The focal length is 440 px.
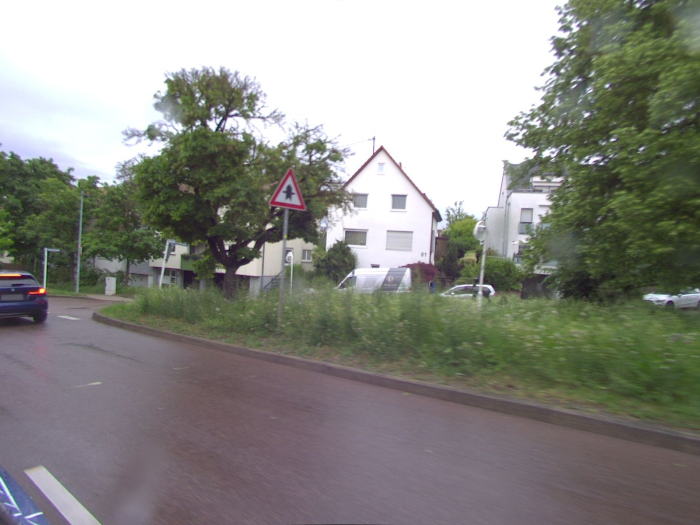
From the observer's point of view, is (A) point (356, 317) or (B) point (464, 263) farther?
(B) point (464, 263)

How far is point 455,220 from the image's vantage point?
5353 cm

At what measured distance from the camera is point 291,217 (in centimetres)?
1493

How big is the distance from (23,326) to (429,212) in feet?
86.2

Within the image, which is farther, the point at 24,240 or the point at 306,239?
the point at 24,240

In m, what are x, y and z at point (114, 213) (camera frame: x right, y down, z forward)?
(-16.01, -3.24, 29.49)

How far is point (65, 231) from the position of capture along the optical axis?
34.2 meters

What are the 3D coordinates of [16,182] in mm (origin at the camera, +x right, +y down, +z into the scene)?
(-28594, -6674, 37042)

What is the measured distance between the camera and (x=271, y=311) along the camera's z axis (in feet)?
28.4

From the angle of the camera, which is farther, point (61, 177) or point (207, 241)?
point (61, 177)

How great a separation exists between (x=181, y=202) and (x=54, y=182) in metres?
30.0

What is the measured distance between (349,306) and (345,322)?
384 millimetres

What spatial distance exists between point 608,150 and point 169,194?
11.7 metres

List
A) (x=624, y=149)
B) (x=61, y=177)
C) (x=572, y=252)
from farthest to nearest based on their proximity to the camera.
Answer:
(x=61, y=177)
(x=572, y=252)
(x=624, y=149)

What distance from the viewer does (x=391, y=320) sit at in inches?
262

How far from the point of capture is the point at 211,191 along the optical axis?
10.3 m

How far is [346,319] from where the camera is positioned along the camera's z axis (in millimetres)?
7096

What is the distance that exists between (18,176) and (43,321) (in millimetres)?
35679

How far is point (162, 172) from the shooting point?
34.6 feet

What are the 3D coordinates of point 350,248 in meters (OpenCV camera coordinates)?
(0.02, -1.04, 34.22)

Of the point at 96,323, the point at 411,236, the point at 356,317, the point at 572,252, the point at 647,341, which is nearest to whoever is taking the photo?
the point at 647,341

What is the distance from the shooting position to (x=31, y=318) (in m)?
10.7

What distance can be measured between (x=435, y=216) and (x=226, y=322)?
25.7 metres
